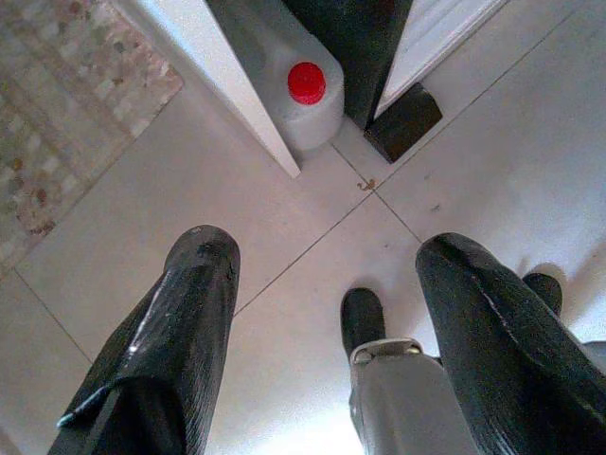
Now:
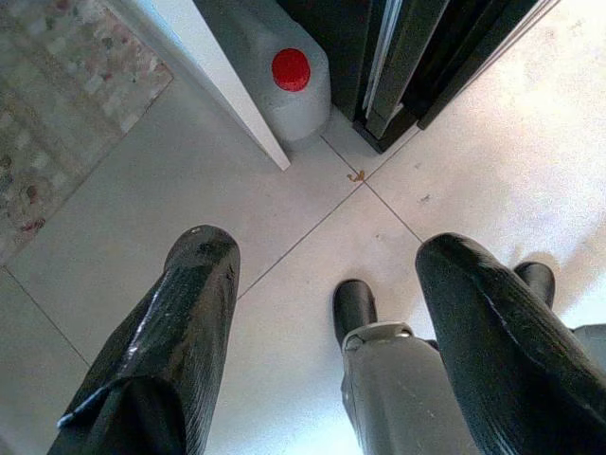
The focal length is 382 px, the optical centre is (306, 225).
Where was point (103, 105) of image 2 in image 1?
[114, 110]
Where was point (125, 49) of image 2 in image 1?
[136, 54]
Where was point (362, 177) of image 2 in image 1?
[372, 186]
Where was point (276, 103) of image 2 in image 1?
[289, 115]
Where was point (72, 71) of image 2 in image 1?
[84, 75]
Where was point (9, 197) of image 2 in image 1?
[19, 200]
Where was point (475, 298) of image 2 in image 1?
on the gripper
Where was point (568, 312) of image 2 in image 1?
[577, 326]
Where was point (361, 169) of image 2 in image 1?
[371, 178]
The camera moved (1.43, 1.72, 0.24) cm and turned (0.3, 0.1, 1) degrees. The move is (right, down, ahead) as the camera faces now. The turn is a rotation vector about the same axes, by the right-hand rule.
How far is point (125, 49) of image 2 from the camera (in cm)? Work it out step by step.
Same point in image 1: (136, 54)
Lens distortion: small
Corrected for the turn = (136, 54) rotated by (-0.3, -0.1, -1) degrees = (133, 59)
Parallax in y = 59 - 49 = 10 px
Pixels from centre = 59 - 225 = -166 px
Depth = (focal length × move down - pixels from centre × move ahead) / parallax = (382 × 1.72 - (-166) × 0.24) / 10 = (657.04 - (-39.84)) / 10 = 696.88 / 10 = 69.7 cm
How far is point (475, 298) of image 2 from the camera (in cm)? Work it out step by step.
Same point in image 1: it moves with the camera, so can't triangulate
Estimated depth ≈ 7.4 cm
